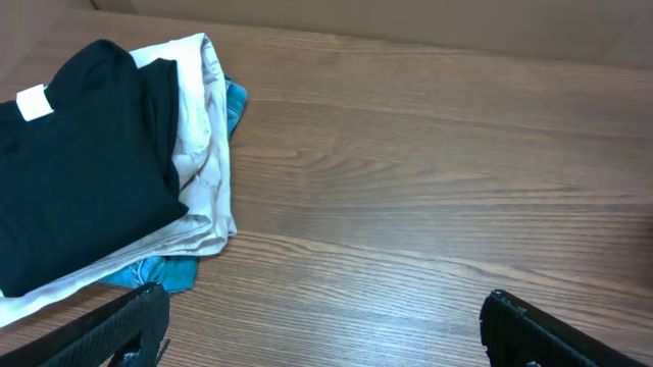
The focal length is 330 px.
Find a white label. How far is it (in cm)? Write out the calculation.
Position in the image: (33, 103)
Opposite edges: (19, 108), (46, 98)
Size in pixels = √((46 - 19)² + (108 - 98)²) = 29 px
Physical size ≈ 2.9 cm
Distance = focal length · physical size / size in pixels = 330 · 2.9 / 29 = 33.0 cm
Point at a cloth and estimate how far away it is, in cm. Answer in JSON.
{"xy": [87, 198], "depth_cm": 27.2}
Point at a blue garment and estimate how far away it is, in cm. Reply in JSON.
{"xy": [170, 270], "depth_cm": 33.6}
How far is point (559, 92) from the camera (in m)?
0.516
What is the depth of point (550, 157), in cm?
45.3
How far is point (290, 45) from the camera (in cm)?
56.0
